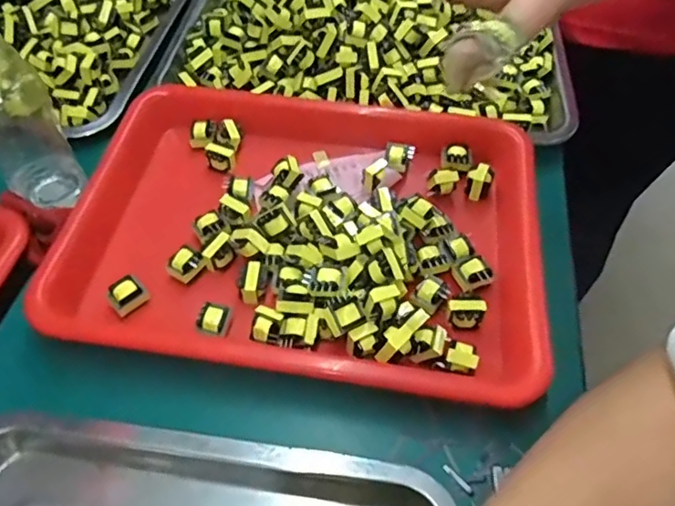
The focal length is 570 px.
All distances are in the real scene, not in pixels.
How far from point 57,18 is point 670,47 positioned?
24.54 inches

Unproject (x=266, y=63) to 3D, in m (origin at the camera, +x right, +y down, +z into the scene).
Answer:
(-0.066, -0.177, 0.523)

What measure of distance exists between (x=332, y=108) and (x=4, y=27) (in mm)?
310

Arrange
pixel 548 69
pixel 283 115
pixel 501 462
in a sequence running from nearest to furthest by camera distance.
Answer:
pixel 501 462 → pixel 283 115 → pixel 548 69

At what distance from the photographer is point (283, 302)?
1.230 feet

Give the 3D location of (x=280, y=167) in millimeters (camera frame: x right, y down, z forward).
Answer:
(-47, -70, 460)

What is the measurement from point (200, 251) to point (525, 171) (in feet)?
0.85

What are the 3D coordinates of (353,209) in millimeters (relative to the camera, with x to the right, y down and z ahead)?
(12, -34, 437)

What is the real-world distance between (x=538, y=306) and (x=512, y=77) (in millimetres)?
236

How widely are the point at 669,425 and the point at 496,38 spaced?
0.22 metres

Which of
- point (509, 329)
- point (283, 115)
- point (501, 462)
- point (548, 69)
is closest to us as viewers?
point (501, 462)

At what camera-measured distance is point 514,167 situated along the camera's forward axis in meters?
0.46

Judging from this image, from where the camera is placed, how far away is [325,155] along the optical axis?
0.49 m

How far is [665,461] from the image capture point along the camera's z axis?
0.30m

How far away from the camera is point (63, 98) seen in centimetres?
50.3

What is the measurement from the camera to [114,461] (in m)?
0.33

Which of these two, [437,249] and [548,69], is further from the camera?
[548,69]

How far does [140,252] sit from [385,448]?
0.24 m

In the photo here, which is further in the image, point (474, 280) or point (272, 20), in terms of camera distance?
point (272, 20)

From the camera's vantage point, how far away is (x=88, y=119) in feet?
1.62

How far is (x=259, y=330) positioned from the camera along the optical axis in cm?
37.0

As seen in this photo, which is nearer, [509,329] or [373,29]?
[509,329]

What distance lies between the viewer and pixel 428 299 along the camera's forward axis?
0.40m
